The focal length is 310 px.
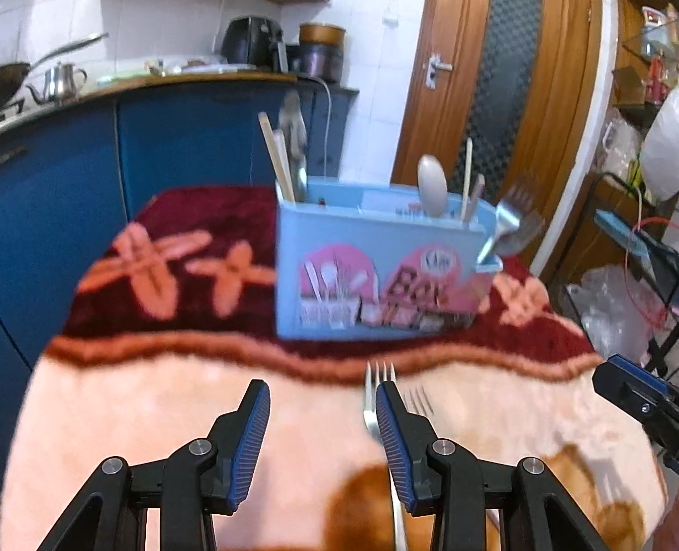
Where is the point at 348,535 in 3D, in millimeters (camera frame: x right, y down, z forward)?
(7, 136, 119)

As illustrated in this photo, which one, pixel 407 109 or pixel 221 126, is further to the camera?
pixel 407 109

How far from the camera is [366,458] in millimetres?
160

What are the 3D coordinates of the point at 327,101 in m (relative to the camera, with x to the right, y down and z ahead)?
(-0.046, -0.780, 1.214)

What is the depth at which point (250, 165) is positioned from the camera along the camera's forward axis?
3.119 feet

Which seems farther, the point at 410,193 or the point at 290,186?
the point at 410,193

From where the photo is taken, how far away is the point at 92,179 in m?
0.46

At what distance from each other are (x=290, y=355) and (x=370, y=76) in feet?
5.15

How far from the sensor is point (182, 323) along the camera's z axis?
0.23m

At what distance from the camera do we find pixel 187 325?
0.23 meters

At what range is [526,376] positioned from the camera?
232 mm

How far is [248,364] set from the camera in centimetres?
20.3

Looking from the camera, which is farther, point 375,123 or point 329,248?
point 375,123

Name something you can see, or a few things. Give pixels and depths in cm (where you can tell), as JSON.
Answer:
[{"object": "loose fork", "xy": [379, 383]}, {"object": "light blue utensil box", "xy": [372, 272], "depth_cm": 20.8}, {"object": "wooden door", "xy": [496, 93], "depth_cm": 109.4}]

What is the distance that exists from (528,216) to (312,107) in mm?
1143

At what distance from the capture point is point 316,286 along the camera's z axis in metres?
0.21

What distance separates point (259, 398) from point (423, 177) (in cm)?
21.5

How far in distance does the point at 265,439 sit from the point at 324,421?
39 mm
